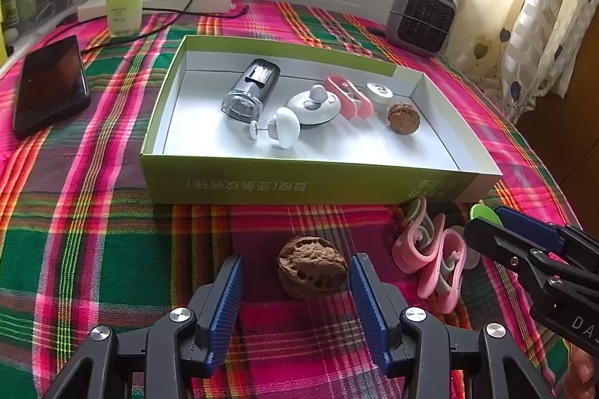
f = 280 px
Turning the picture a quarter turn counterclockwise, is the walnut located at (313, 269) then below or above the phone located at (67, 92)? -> Above.
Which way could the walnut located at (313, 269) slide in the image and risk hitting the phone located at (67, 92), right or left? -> Left.
